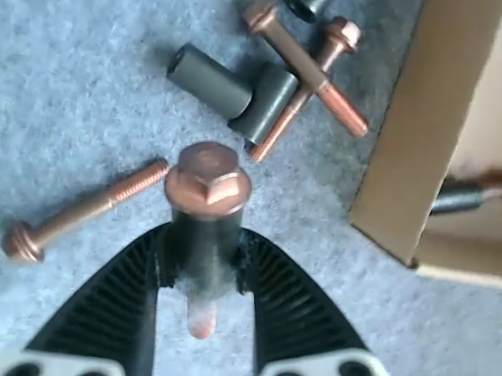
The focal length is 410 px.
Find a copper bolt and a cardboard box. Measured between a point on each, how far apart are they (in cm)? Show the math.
Copper bolt: pixel (260, 19), depth ≈ 16.6 cm
Cardboard box: pixel (445, 121), depth ≈ 17.2 cm
Difference across the image ≈ 8.8 cm
Depth difference = 17.2 - 16.6 = 0.6 cm
Straight-line distance = √(difference across the image² + depth difference²) = √(8.8² + 0.6²) = 8.8 cm
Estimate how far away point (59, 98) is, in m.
0.164
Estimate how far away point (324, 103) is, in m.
0.179
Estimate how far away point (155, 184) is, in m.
0.185
